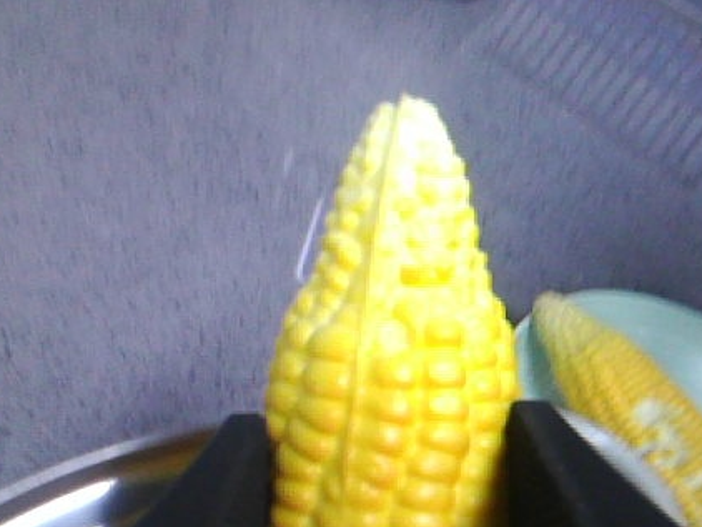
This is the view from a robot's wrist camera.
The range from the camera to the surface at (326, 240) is 0.116 m.
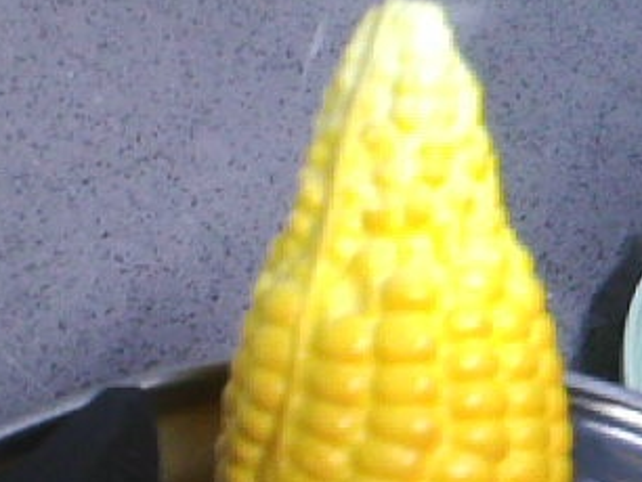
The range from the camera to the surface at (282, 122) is 0.349 m.
